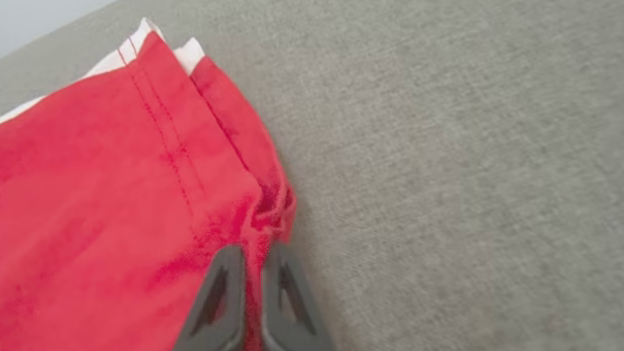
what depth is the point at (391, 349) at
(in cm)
Around 10 centimetres.

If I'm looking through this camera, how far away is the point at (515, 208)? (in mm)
Around 120 millimetres.

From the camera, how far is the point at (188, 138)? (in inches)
Around 7 inches.

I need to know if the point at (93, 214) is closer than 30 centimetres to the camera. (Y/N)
Y.

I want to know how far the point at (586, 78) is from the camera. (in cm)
Around 14 centimetres.

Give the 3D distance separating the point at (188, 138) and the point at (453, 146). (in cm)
Around 8 centimetres.

